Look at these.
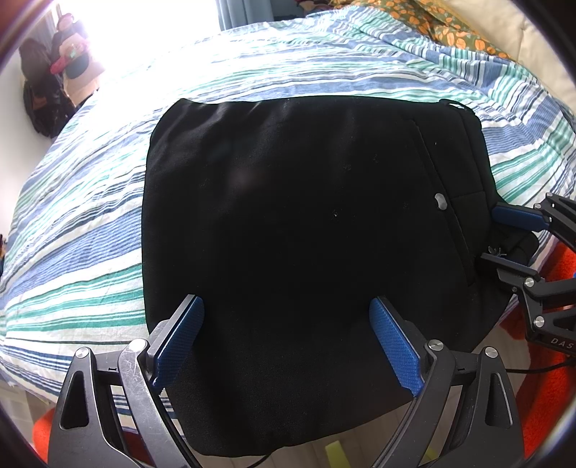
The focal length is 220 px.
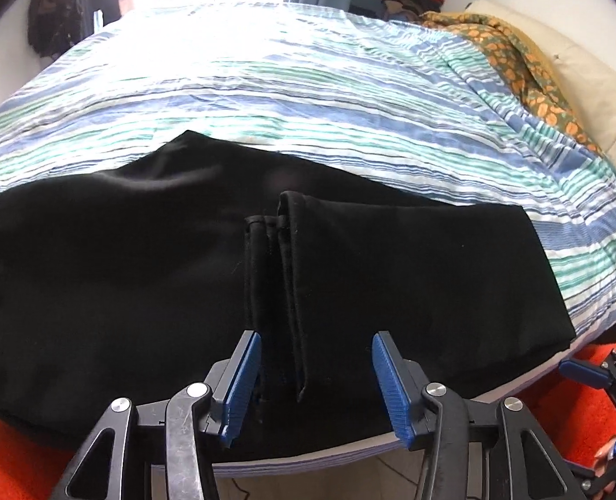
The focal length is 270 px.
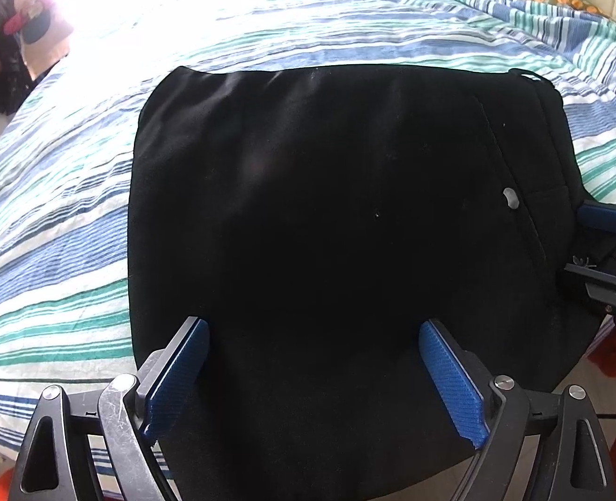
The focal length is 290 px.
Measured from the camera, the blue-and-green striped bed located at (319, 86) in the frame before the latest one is 39.1 centimeters away.
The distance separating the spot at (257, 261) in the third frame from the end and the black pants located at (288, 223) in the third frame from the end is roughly 3.0 centimeters.
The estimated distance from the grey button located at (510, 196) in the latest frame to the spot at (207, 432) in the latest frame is 20.1 centimeters.
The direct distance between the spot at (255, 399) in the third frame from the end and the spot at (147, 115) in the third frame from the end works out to 47.6 centimeters.
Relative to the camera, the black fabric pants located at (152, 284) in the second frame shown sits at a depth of 16.3 centimeters.
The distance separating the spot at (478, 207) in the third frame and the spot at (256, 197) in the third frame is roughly 12.0 centimeters.
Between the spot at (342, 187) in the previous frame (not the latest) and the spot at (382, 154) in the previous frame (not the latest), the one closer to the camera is the spot at (342, 187) in the previous frame (not the latest).
